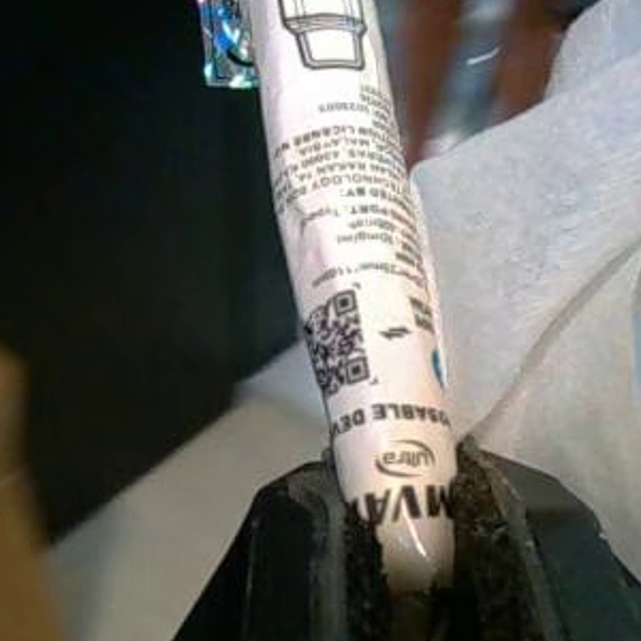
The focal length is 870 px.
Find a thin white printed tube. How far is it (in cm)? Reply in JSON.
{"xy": [353, 246], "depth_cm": 10.0}
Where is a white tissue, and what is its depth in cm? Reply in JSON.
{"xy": [624, 225], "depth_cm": 11.3}
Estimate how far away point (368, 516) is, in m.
0.086
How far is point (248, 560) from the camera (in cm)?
7.5
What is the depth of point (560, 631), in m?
0.064
